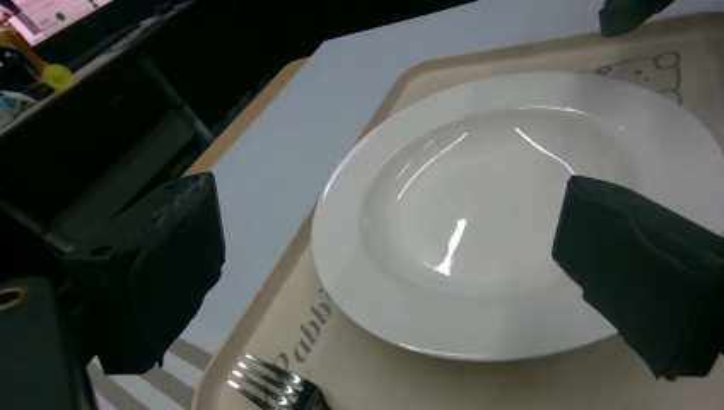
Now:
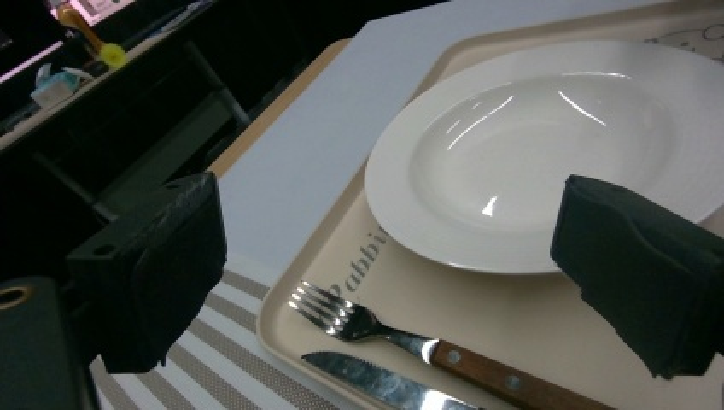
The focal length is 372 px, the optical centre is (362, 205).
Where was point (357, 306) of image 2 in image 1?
[306, 382]
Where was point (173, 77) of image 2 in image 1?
[129, 96]
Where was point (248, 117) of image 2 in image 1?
[211, 134]
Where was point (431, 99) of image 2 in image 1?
[383, 136]
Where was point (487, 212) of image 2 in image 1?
[444, 270]
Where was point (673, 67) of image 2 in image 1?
[630, 105]
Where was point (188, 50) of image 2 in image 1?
[144, 67]
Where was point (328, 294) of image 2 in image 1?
[274, 368]
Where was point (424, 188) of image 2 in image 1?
[377, 239]
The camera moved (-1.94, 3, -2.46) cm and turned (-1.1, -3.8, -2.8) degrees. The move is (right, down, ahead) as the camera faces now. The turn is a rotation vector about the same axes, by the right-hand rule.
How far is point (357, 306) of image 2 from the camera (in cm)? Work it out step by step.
In image 1: (306, 382)
Lens distortion: small
Without the rotation = (306, 382) rotated by (1.1, 3.8, 2.8) degrees = (323, 370)
Disparity in y = 370 - 306 = 64 px
Pixels from centre = 370 - 205 = 165 px
Depth = (focal length × move down - pixels from centre × move ahead) / disparity = (372 × 3 - 165 × (-2.46)) / 64 = (1116 - (-405.9)) / 64 = 1521.9 / 64 = 23.8 cm
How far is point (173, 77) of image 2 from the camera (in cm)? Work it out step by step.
In image 1: (129, 96)
Lens distortion: small
Without the rotation = (129, 96) rotated by (1.1, 3.8, 2.8) degrees = (166, 82)
Disparity in x = 166 - 173 = -7 px, too small to triangulate
Depth ≈ 166.4 cm
